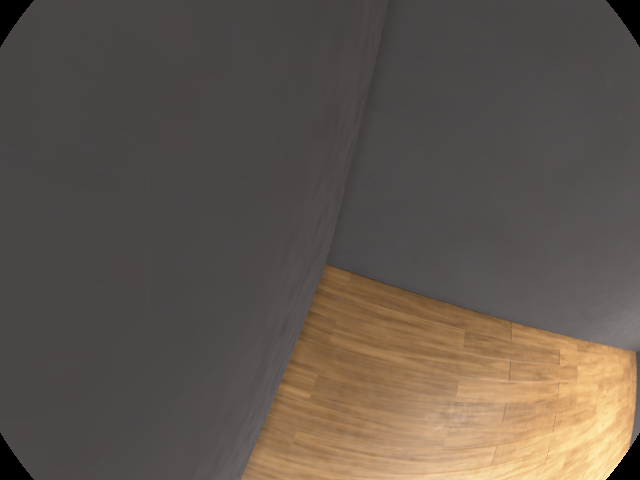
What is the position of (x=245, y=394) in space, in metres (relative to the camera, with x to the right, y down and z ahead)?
(-0.092, 0.191, 0.222)

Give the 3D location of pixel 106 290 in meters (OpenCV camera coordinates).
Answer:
(-0.052, 0.012, 0.036)

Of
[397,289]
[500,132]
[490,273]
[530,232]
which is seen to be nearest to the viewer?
[500,132]

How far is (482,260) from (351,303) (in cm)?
65.9

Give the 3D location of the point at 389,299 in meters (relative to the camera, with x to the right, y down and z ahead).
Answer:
(0.367, 0.314, 1.123)

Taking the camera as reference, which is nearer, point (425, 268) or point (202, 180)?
point (202, 180)

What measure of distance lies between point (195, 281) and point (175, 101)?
64 millimetres

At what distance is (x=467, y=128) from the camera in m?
0.440

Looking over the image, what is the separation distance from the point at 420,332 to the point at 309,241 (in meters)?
0.997

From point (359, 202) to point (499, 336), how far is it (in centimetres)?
126.8

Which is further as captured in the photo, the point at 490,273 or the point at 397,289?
the point at 397,289

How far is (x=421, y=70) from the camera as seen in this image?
1.237 feet

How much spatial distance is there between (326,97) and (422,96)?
0.427 m

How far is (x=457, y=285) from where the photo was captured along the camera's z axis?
3.193ft

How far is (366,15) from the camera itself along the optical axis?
165 mm

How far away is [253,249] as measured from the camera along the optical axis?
13.0cm

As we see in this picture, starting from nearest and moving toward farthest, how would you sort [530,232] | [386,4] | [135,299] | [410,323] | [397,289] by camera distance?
1. [135,299]
2. [386,4]
3. [530,232]
4. [410,323]
5. [397,289]

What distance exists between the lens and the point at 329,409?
0.795 m

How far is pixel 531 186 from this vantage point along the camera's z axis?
45.6 centimetres

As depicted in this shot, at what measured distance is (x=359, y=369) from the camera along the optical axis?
2.988 feet

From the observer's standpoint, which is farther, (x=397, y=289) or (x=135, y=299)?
(x=397, y=289)

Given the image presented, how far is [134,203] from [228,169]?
1.64 inches

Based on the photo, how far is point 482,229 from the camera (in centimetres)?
66.4
